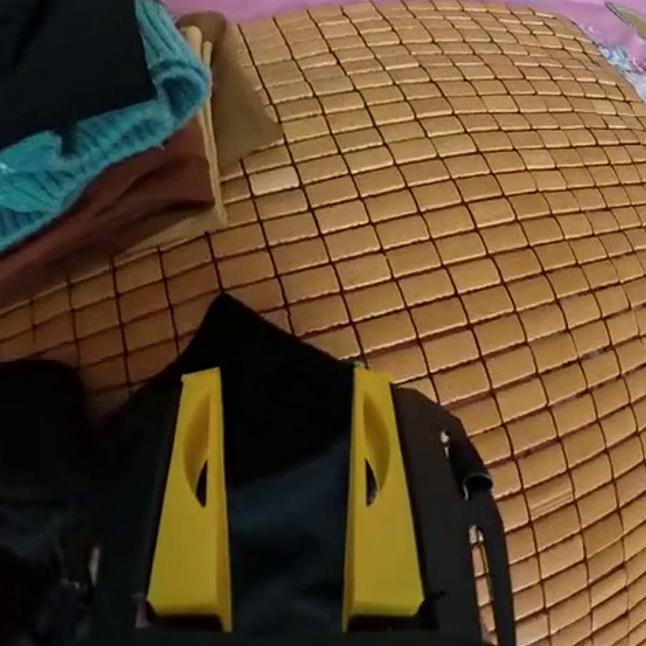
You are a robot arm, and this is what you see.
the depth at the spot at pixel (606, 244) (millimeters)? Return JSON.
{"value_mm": 260}
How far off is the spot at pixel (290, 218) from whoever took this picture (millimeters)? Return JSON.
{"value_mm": 256}
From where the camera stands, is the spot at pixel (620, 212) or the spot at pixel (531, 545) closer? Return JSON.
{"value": "spot at pixel (531, 545)"}
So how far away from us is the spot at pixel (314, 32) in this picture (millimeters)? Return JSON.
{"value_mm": 320}
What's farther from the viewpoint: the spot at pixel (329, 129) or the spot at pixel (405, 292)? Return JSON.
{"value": "spot at pixel (329, 129)"}
